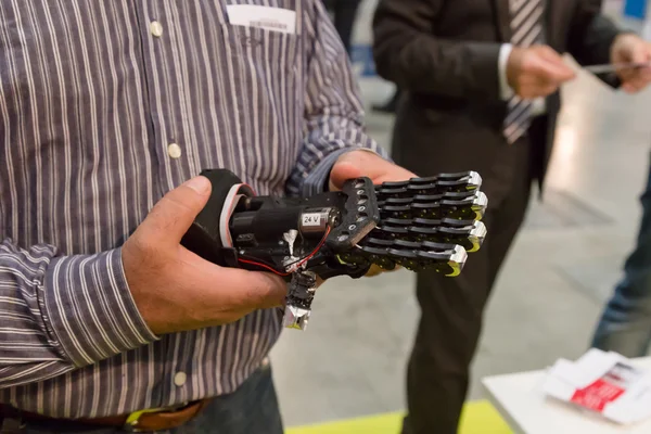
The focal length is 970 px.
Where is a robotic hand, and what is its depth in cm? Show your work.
Pixel: (340, 230)
Edges: (181, 241), (481, 221)
Apparent span = √((481 - 181)² + (241 - 221)²) = 301 px
Actual span ≈ 25.7 cm
Distance from the camera = focal length · actual span / apparent span = 970 · 25.7 / 301 = 82.8 cm
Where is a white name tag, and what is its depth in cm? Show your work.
Pixel: (263, 17)
Edges: (226, 10), (295, 23)
Apparent span = √((295 - 226)² + (23 - 10)²) = 70 px
Actual span ≈ 7.3 cm
Distance from the camera = focal length · actual span / apparent span = 970 · 7.3 / 70 = 101.2 cm
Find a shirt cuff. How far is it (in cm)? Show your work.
Pixel: (92, 308)
Edges: (66, 256), (116, 354)
Apparent span = √((116 - 66)² + (354 - 256)²) = 110 px
Actual span ≈ 9.7 cm
Distance from the camera = focal length · actual span / apparent span = 970 · 9.7 / 110 = 85.5 cm
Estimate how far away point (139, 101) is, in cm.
94.2
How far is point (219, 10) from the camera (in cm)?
98.4
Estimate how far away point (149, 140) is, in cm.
94.8
